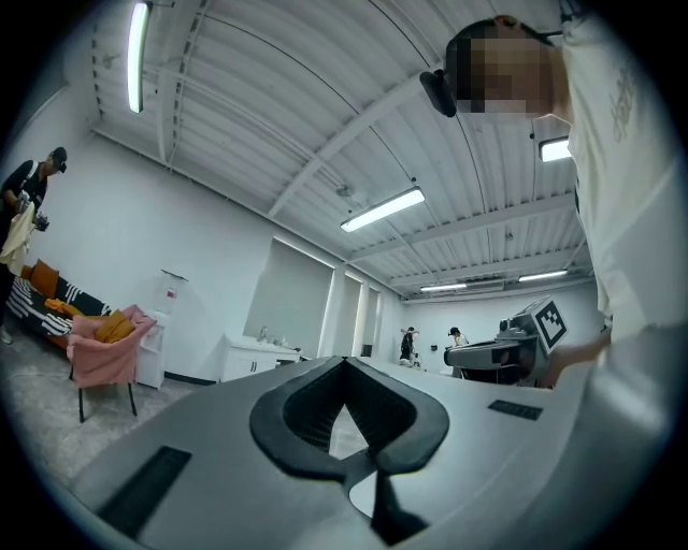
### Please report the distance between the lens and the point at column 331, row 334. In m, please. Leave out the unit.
3.21

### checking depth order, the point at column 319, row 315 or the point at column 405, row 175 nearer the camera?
point at column 405, row 175

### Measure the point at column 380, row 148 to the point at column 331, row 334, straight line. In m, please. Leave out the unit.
3.18

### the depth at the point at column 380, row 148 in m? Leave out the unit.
1.40

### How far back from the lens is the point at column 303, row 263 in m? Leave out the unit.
3.11

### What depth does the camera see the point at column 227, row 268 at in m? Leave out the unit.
2.10

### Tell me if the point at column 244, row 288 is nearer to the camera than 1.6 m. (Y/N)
N.

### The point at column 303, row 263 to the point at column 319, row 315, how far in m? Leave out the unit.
1.10

